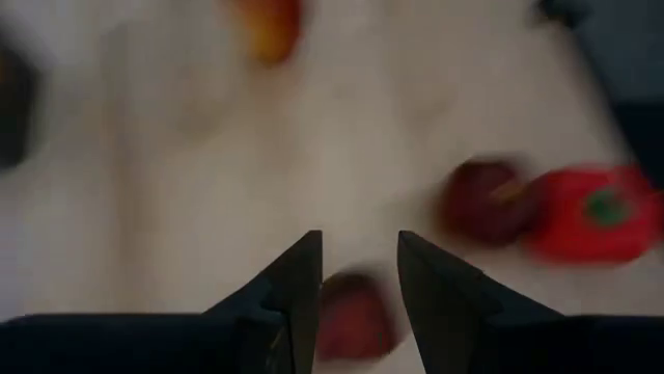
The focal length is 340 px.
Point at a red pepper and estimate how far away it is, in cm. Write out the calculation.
Location: (600, 219)
Edges: (594, 168), (594, 261)
Span in pixels = 261 - 168 = 93 px
Physical span ~ 6.5 cm
Distance = focal length * physical span / span in pixels = 340 * 6.5 / 93 = 23.8 cm
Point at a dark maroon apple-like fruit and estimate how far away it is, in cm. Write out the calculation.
Location: (490, 208)
Edges: (447, 185), (536, 216)
Span in pixels = sqrt((536 - 447)**2 + (216 - 185)**2) = 94 px
Physical span ~ 5.9 cm
Distance = focal length * physical span / span in pixels = 340 * 5.9 / 94 = 21.3 cm
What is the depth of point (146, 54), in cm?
31.6
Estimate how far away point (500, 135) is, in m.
0.309
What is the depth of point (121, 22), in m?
0.326
